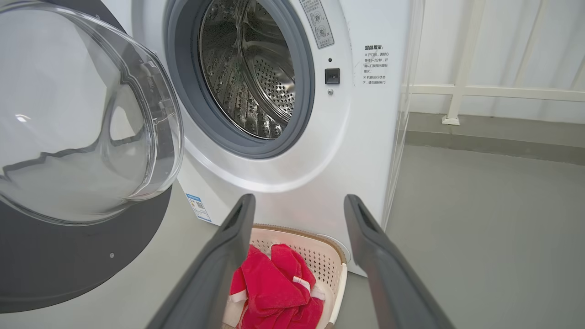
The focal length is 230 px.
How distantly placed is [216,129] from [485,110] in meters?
1.25

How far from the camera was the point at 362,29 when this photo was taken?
0.893 feet

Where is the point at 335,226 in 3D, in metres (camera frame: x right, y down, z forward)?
(0.093, 0.131, 0.473)

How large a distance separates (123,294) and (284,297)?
1.521 feet

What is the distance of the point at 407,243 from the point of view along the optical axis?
611 millimetres

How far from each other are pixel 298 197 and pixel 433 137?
0.83 metres

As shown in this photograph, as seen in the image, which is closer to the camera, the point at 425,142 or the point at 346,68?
the point at 346,68

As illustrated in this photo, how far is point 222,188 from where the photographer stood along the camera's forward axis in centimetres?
59.8

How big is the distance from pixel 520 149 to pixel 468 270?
71.4 cm

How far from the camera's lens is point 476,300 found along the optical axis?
18.35 inches

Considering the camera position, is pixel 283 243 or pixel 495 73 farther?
pixel 495 73

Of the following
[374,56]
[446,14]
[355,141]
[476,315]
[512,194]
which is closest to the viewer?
[374,56]

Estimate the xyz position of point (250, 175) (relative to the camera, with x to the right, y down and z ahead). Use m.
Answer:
(-0.100, 0.028, 0.547)

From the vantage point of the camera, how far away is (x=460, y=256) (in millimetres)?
561

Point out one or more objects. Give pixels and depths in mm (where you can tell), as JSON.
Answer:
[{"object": "red clothes", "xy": [270, 288], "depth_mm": 420}, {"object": "washing machine door", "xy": [68, 128]}, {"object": "white railing", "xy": [461, 91], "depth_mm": 940}, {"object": "basket", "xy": [296, 228], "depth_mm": 538}]

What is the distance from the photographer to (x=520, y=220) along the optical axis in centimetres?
62.2

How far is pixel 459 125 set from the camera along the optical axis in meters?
1.02

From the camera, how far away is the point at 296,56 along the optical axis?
0.34 m
